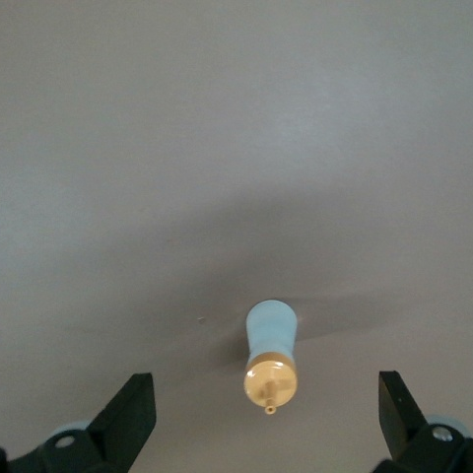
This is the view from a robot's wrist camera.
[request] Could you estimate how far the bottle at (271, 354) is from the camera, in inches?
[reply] Approximately 15.5 inches
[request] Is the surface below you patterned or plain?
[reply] It is a plain greyish surface with no printed pattern, just soft shadows and a few tiny specks.
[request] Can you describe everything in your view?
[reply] I'm looking at a mostly empty, plain grey surface with soft shadows across it. A small light blue object with a shiny golden-orange cap lies between the tips of my two black gripper fingers, which show at the bottom left and bottom right.
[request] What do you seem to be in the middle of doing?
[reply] I seem to be moving my open gripper into place to pick up an item, though I'm not holding anything yet.
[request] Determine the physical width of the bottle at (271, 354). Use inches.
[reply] Approximately 1.9 inches
